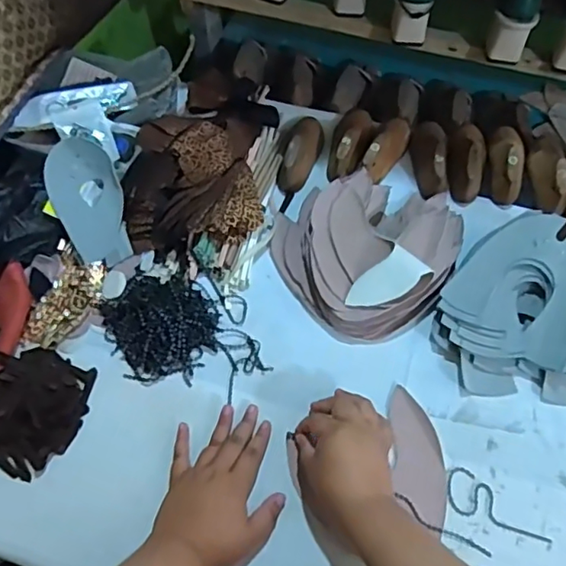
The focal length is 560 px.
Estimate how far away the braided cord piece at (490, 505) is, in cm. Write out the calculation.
Edge pixels: (449, 469), (551, 545)
Real span ~ 13.4 cm
Span in the image = sqrt((551 - 449)**2 + (545 - 469)**2) = 127 px
Depth = focal length * real span / span in the image = 560 * 13.4 / 127 = 59.1 cm
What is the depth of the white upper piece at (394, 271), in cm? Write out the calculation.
Edge pixels: (350, 306), (410, 253)
Real span ~ 9.4 cm
Span in the image = sqrt((410 - 350)**2 + (306 - 253)**2) = 80 px
Depth = focal length * real span / span in the image = 560 * 9.4 / 80 = 65.8 cm
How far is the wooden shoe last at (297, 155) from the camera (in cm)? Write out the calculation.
Edge pixels: (315, 118), (279, 190)
Real span ~ 11.7 cm
Span in the image = sqrt((315 - 279)**2 + (190 - 118)**2) = 80 px
Depth = focal length * real span / span in the image = 560 * 11.7 / 80 = 81.9 cm
